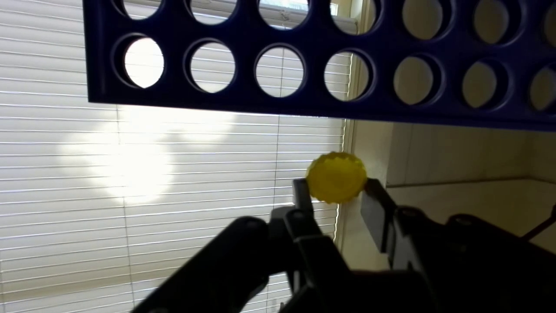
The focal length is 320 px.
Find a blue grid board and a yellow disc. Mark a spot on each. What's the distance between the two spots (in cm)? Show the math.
Blue grid board: at (516, 58), depth: about 15.9 cm
Yellow disc: at (336, 174), depth: about 16.8 cm
Offset across the image: about 10.5 cm
Depth offset = 16.8 - 15.9 = 0.9 cm
Total distance = sqrt(offset across the image^2 + depth offset^2) = sqrt(10.5^2 + 0.9^2) = 10.5 cm
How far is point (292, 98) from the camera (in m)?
0.16
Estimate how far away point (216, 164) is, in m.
0.68
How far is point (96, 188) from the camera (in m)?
0.60
